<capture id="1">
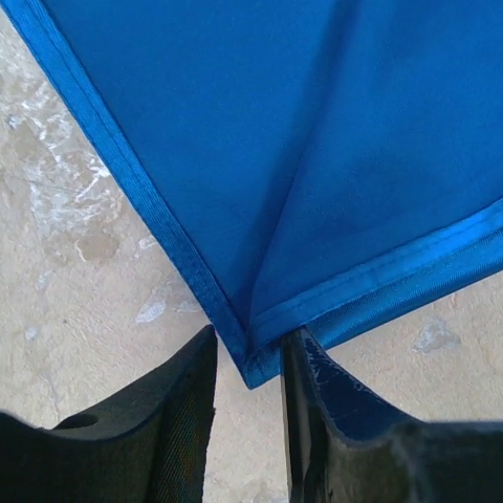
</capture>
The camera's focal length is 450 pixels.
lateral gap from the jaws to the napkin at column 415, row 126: right by 0.05 meters
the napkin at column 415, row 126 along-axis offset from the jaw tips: 0.04 meters
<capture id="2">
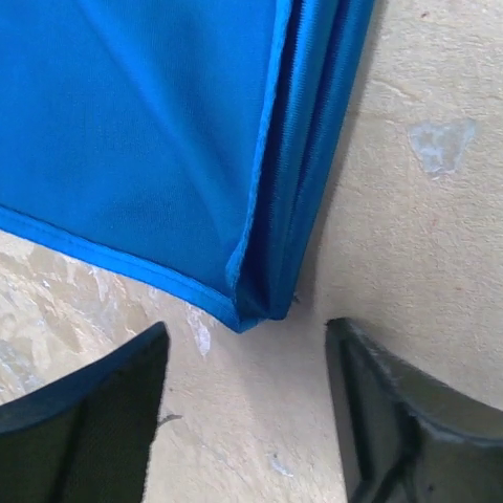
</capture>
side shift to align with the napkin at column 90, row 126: left by 0.06 meters
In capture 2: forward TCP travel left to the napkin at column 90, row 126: 0.05 meters
